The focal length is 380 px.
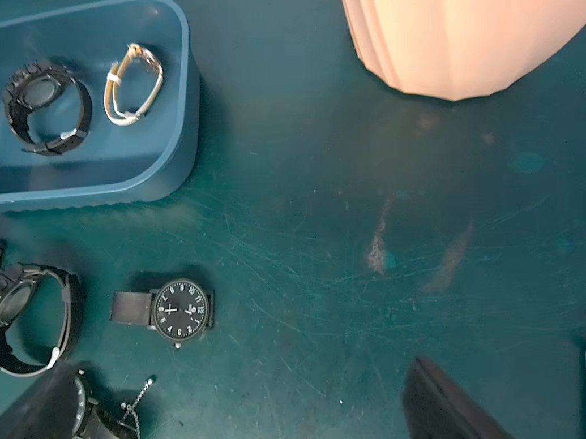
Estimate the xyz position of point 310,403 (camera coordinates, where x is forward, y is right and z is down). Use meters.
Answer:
(0.268, 0.008, 0.111)

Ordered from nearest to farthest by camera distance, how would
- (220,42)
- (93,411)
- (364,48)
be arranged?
(93,411), (364,48), (220,42)

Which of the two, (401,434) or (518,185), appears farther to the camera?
(518,185)

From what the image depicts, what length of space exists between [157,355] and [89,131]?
7.85 inches

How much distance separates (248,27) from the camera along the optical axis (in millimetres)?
350

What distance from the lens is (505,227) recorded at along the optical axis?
289 mm

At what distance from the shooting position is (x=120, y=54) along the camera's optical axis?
0.329 meters

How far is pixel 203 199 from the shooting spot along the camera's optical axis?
308 mm

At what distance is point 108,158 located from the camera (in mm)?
320

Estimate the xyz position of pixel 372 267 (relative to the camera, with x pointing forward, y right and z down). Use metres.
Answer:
(0.288, 0.053, 0.030)

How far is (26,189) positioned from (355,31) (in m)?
0.316

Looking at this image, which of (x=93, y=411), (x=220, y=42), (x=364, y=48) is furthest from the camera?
(x=220, y=42)

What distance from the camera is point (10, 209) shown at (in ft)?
0.956

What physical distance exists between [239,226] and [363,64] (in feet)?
0.548

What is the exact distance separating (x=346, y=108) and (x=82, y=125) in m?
0.234

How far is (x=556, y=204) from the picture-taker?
0.291 m

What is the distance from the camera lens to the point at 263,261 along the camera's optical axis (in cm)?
29.3

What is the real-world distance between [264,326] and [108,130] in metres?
0.215

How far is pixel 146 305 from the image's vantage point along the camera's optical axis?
26.9 centimetres

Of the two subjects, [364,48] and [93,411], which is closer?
[93,411]

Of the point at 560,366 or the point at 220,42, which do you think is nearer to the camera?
the point at 560,366

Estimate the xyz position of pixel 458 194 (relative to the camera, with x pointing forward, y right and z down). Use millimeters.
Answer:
(297, 115, -19)

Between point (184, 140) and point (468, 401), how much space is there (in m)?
0.237
